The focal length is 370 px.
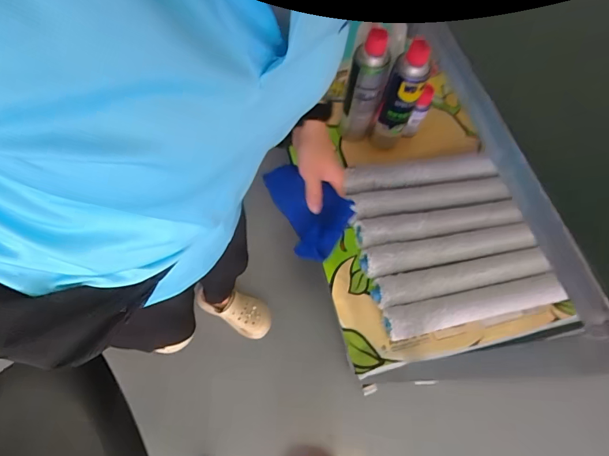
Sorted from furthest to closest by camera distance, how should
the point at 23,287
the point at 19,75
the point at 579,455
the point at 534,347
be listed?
the point at 534,347
the point at 579,455
the point at 23,287
the point at 19,75

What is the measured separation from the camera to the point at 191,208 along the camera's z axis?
0.923ft

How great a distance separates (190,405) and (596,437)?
1.058m

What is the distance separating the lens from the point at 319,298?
1.333 metres

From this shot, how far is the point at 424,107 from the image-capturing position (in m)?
0.732

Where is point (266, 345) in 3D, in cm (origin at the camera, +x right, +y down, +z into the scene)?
(-13.3, 41.2, 130.0)

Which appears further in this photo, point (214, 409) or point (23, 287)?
point (214, 409)

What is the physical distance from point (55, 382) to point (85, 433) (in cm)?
10.9

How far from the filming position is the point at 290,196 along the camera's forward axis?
49.2 cm

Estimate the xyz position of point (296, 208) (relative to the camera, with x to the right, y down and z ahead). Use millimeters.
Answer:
(-10, -26, 495)

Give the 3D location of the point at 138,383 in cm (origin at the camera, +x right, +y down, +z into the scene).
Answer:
(-52.9, 49.7, 118.4)

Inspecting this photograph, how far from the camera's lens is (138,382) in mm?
1187

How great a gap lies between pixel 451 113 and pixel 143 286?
0.728 meters

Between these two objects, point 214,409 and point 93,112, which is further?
point 214,409

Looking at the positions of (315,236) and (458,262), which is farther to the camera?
(458,262)

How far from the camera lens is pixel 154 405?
1.173m

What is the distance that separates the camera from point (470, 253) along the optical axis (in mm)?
667

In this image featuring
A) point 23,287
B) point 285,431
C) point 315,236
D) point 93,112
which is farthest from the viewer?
point 285,431

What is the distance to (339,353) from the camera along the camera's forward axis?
123.9cm

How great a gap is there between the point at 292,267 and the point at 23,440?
889 mm

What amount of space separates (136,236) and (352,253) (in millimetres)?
441

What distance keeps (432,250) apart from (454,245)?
0.047 meters

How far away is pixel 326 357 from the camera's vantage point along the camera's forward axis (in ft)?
4.084
